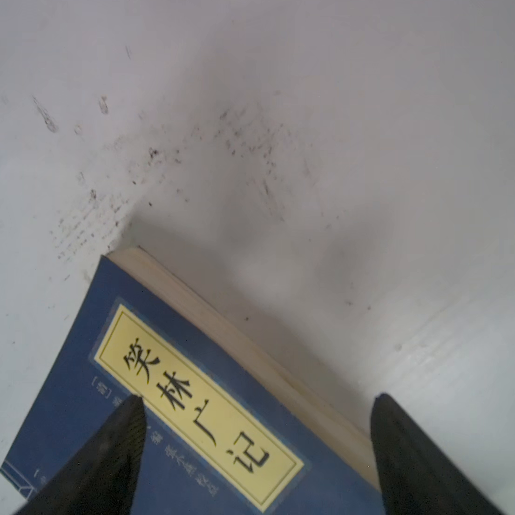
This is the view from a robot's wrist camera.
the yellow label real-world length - 92 mm.
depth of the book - 122 mm.
